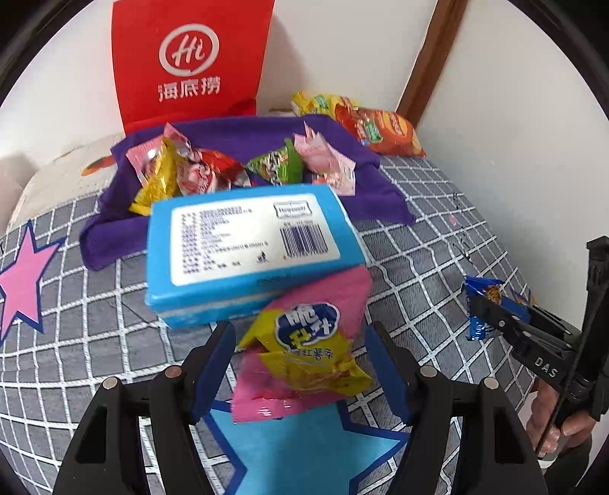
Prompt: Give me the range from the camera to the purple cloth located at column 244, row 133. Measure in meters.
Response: I'd say 0.312 meters.

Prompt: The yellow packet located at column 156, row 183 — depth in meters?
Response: Roughly 0.190 meters from the viewpoint.

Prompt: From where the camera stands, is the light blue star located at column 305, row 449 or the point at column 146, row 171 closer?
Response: The light blue star located at column 305, row 449.

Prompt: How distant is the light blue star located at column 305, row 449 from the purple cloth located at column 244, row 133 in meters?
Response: Straight line: 0.391 meters.

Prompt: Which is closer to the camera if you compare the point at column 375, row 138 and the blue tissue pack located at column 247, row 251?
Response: It looks like the blue tissue pack located at column 247, row 251 is nearer.

